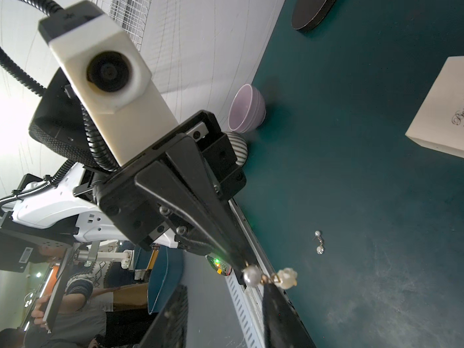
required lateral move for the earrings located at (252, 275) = Right.
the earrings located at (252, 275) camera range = 0.096 metres.
